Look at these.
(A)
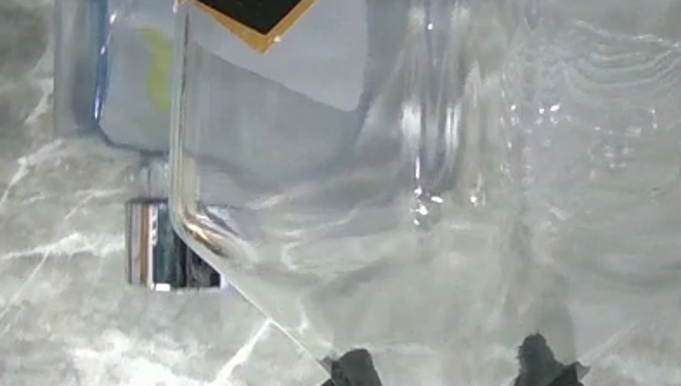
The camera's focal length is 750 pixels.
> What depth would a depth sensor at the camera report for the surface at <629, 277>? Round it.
12 cm
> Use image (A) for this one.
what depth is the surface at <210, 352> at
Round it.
28 cm
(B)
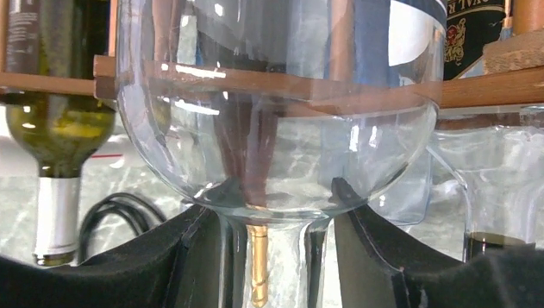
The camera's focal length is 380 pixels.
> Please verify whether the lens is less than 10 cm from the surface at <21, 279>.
yes
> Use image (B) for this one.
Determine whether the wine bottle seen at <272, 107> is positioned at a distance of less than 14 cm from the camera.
yes
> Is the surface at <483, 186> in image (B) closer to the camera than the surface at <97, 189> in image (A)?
yes
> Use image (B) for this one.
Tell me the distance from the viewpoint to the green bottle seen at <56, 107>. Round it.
28 cm
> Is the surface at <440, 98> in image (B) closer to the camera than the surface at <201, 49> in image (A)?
yes
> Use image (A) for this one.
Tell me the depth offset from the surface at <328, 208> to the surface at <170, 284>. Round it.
7 cm
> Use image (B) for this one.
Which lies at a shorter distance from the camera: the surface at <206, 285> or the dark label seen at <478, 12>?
the surface at <206, 285>
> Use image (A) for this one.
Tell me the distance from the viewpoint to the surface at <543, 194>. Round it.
12 cm
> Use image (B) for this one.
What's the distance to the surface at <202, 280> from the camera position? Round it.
10 cm
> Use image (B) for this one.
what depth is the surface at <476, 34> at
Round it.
14 cm
